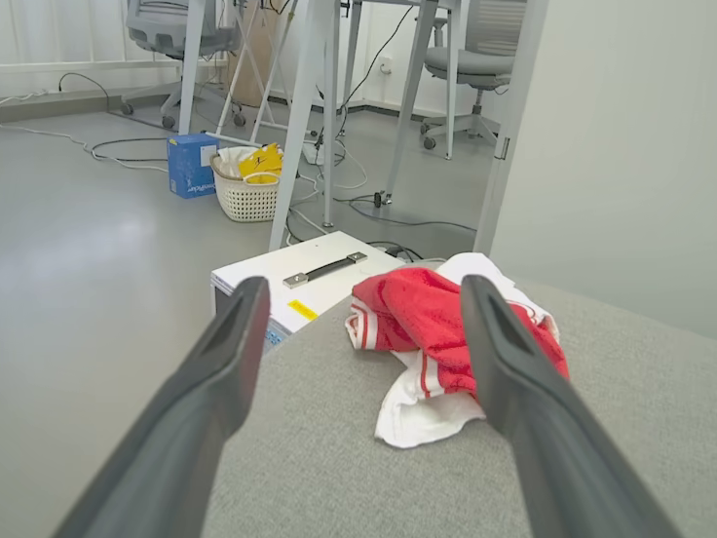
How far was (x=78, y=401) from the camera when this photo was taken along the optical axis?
816 mm

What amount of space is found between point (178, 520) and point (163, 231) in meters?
1.48

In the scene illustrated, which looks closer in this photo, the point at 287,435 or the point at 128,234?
the point at 287,435

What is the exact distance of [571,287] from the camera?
0.76m

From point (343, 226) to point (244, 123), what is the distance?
136.4 cm

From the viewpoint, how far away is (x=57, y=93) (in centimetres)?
253.0

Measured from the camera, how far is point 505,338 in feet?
0.30

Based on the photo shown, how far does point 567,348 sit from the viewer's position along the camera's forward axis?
40.8 centimetres

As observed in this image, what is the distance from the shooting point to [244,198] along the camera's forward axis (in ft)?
4.74

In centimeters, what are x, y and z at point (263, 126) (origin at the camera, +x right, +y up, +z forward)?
(-53.6, 80.6, 263.8)

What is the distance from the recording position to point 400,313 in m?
0.33

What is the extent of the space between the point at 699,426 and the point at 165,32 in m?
2.58

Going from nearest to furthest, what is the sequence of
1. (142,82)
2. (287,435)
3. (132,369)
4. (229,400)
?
(229,400) → (287,435) → (132,369) → (142,82)

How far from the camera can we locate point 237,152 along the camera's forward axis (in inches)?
63.96

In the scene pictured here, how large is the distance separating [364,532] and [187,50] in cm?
167.6

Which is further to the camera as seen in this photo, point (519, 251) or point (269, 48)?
point (269, 48)

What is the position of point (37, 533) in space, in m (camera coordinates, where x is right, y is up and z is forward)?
(-0.425, -0.352, 0.605)

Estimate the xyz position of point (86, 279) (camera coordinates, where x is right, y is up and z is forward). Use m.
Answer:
(-0.680, -0.025, 1.155)

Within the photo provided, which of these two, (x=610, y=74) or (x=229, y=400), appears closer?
(x=229, y=400)

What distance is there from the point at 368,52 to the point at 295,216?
6.429 feet

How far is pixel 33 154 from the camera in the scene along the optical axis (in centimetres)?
200.7

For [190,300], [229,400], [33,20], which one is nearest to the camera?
[229,400]

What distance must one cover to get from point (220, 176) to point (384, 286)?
47.45 inches
